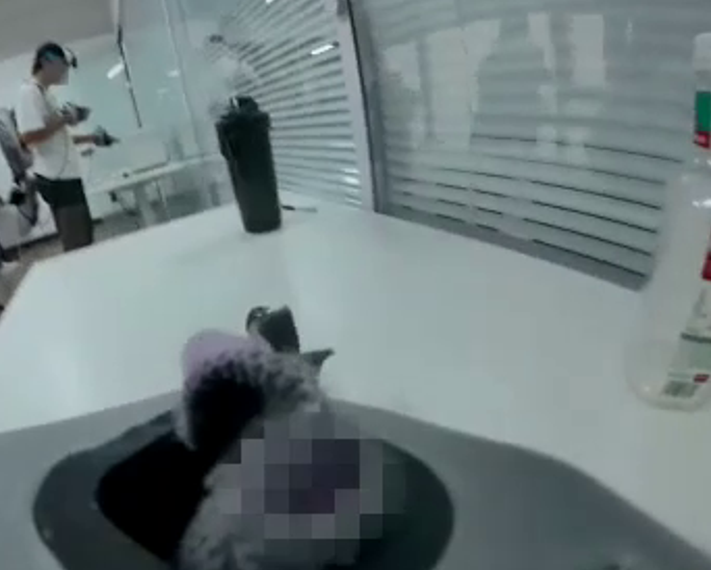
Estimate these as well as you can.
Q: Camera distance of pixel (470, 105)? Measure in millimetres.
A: 349
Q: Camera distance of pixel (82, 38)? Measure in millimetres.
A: 1905
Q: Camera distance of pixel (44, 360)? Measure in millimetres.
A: 211
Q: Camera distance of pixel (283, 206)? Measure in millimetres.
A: 579
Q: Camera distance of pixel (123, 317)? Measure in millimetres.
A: 284
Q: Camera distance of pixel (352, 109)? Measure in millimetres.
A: 448
